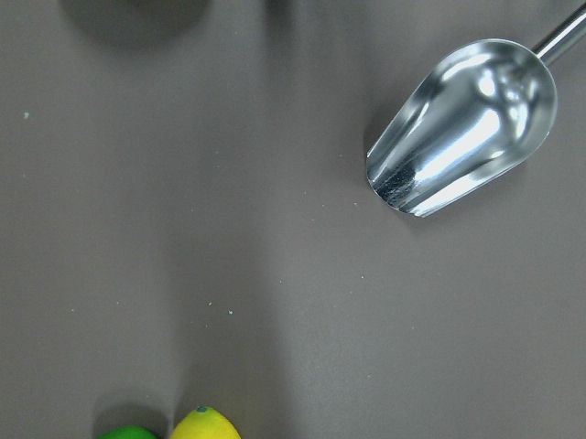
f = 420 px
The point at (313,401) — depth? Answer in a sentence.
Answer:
The z-distance from the camera to the point at (313,401) is 36.9 centimetres.
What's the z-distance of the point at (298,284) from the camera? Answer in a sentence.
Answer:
The point at (298,284) sits 36.3 centimetres from the camera.
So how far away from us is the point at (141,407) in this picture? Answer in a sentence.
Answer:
The z-distance from the camera to the point at (141,407) is 37.6 centimetres.
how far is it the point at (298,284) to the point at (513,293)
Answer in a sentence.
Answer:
The distance of the point at (298,284) from the point at (513,293) is about 18.0 centimetres.
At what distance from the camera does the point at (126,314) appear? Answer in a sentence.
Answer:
The camera is separated from the point at (126,314) by 37.2 centimetres.
